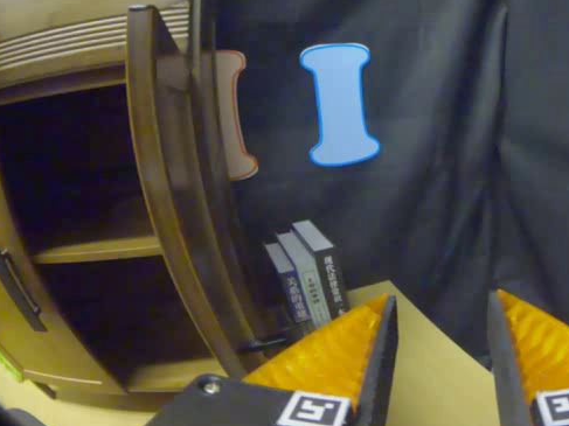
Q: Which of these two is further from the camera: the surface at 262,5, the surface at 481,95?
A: the surface at 481,95
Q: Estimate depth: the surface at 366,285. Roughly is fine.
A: ~881 mm
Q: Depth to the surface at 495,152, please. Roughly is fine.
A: ~847 mm
